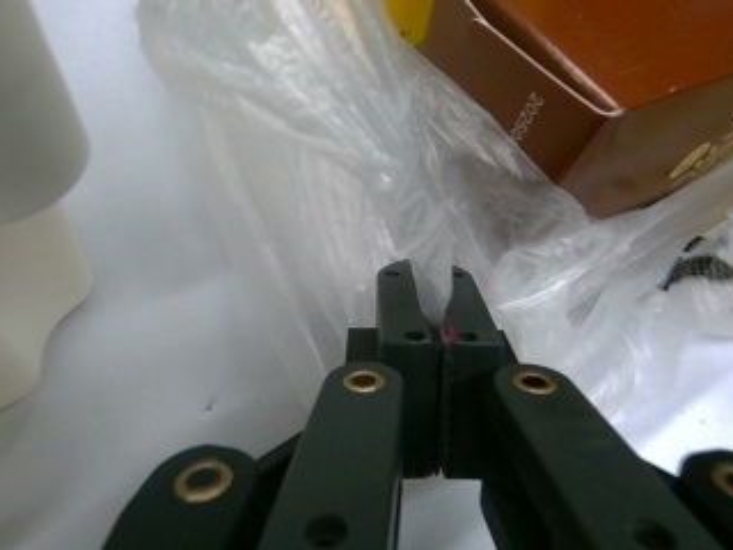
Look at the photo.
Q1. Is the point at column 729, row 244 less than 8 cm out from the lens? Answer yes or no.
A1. no

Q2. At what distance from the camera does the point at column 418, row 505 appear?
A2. Estimated at 8.5 cm.

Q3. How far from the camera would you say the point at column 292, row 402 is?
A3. I'd say 9.1 cm.

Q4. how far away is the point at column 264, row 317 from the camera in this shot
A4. Its depth is about 9.7 cm.

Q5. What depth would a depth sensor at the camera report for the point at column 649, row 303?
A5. Approximately 10.9 cm.

